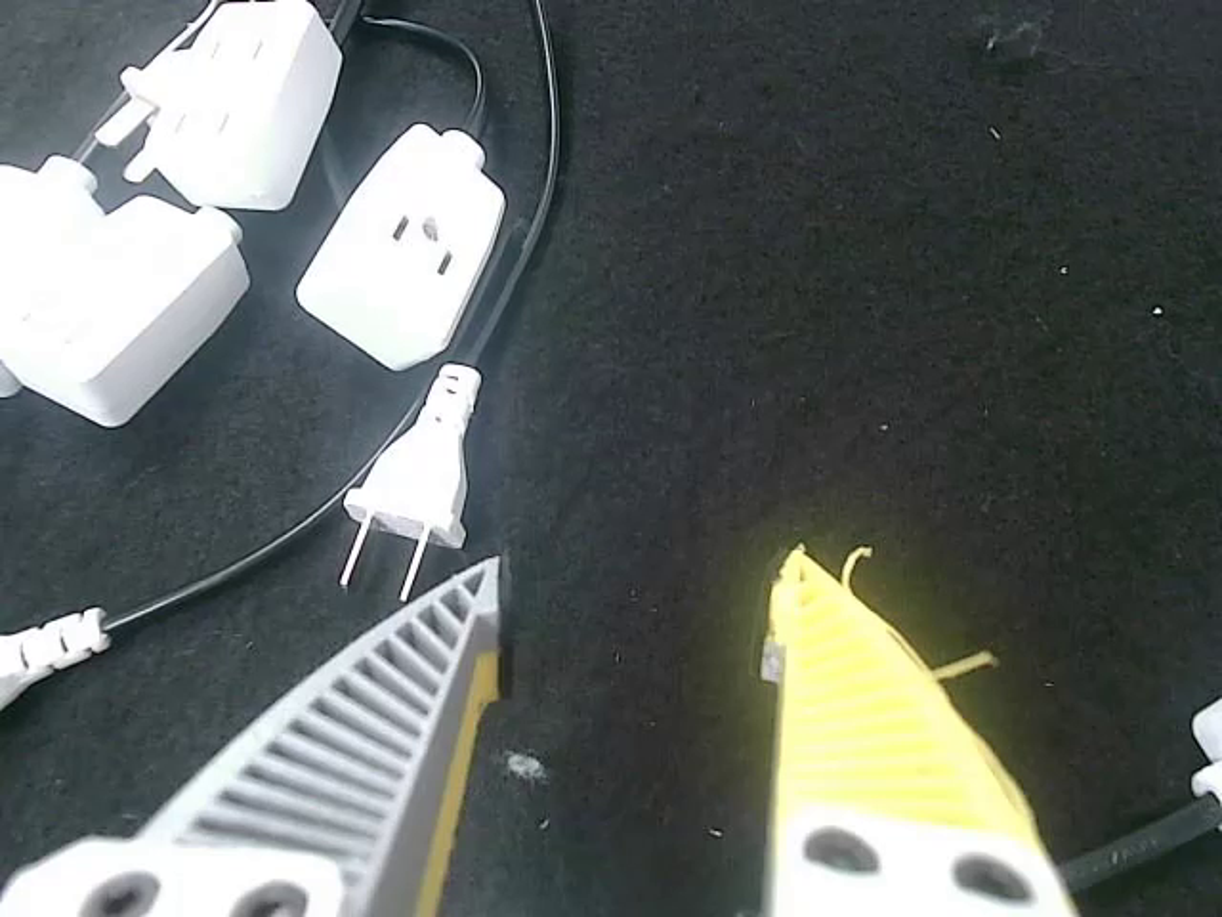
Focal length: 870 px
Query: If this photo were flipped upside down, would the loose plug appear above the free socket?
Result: yes
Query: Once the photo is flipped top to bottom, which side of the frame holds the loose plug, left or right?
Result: left
